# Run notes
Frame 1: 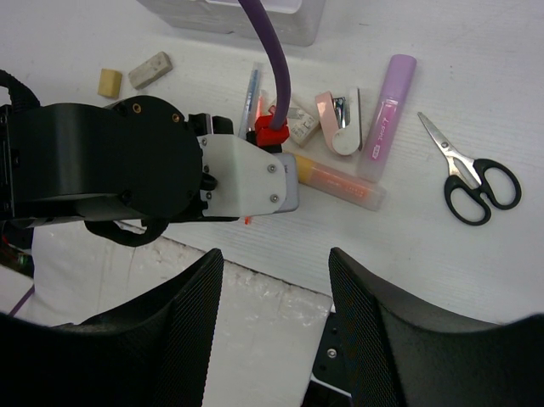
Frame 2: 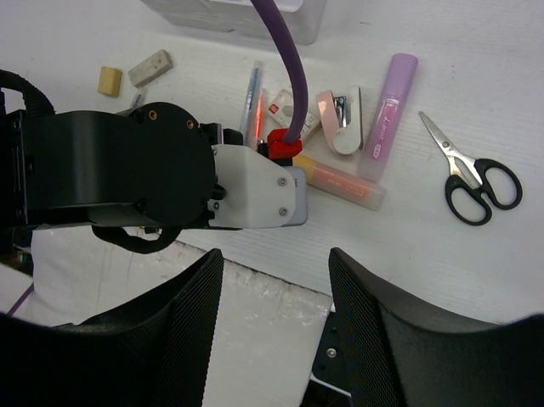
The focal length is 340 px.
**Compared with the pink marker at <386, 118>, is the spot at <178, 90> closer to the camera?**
Nope.

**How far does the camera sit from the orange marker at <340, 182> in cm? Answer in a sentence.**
The depth of the orange marker at <340, 182> is 32.1 cm.

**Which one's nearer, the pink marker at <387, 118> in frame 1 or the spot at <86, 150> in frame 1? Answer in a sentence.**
Between the spot at <86, 150> in frame 1 and the pink marker at <387, 118> in frame 1, the nearer to the camera turns out to be the spot at <86, 150> in frame 1.

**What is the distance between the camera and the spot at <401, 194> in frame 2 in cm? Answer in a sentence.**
The z-distance from the camera to the spot at <401, 194> in frame 2 is 31.8 cm.

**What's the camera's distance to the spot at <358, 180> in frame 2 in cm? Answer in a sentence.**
The spot at <358, 180> in frame 2 has a depth from the camera of 31.8 cm.

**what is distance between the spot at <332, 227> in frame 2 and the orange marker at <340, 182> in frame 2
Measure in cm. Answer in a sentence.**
Taking depth into account, the spot at <332, 227> in frame 2 and the orange marker at <340, 182> in frame 2 are 4.7 cm apart.

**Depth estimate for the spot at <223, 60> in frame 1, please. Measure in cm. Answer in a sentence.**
Measured from the camera, the spot at <223, 60> in frame 1 is 37.0 cm away.

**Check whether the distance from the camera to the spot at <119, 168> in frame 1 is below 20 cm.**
Yep.

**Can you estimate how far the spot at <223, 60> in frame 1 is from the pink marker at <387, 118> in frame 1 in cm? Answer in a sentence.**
The pink marker at <387, 118> in frame 1 and the spot at <223, 60> in frame 1 sit about 19.3 cm from each other.

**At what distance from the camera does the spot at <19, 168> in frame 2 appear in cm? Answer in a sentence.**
The depth at the spot at <19, 168> in frame 2 is 13.5 cm.

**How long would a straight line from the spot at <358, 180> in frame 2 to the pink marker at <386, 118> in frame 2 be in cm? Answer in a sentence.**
The spot at <358, 180> in frame 2 and the pink marker at <386, 118> in frame 2 are 6.2 cm apart.

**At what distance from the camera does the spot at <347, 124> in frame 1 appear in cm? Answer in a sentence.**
The spot at <347, 124> in frame 1 lies at roughly 30.9 cm from the camera.

